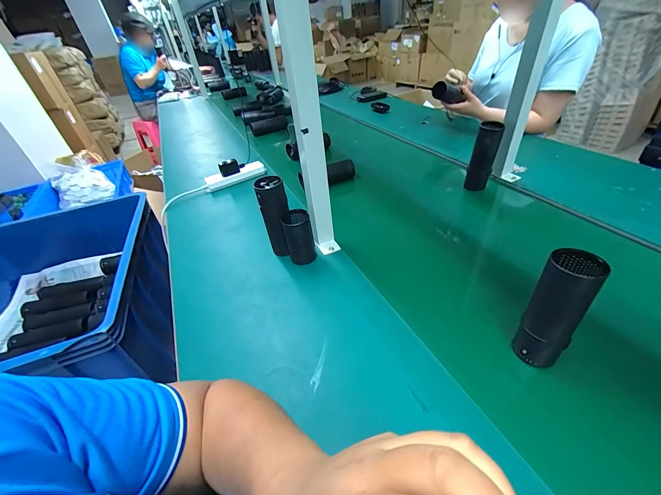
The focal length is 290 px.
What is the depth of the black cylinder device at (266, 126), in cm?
134.2
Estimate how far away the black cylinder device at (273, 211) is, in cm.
59.1
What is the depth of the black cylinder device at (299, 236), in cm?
58.7
